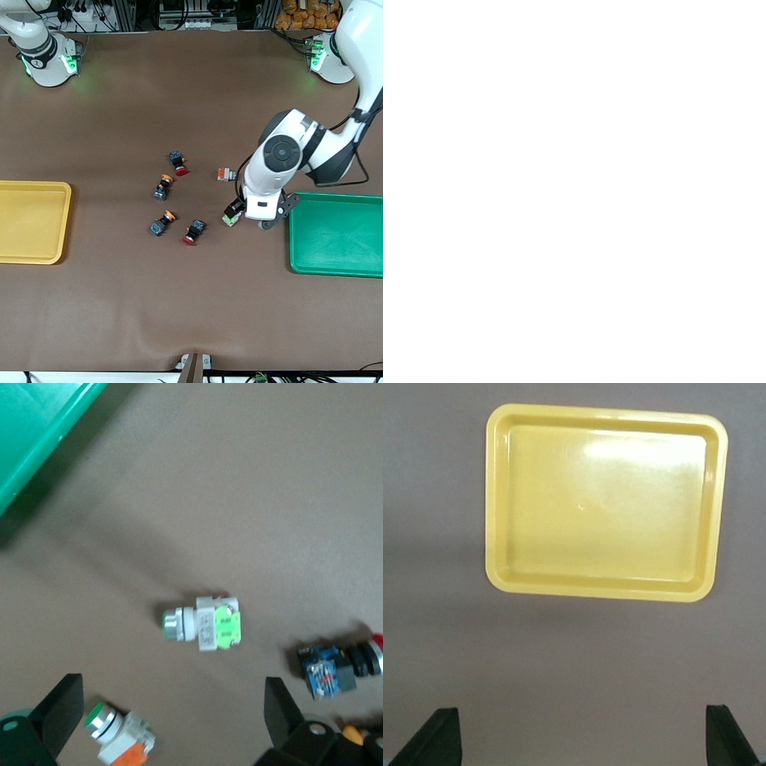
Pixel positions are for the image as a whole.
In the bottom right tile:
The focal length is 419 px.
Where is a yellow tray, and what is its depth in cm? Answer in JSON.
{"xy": [603, 506], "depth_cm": 61.4}
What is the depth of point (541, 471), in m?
0.61
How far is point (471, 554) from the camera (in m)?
0.63
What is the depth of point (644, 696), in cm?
66.2
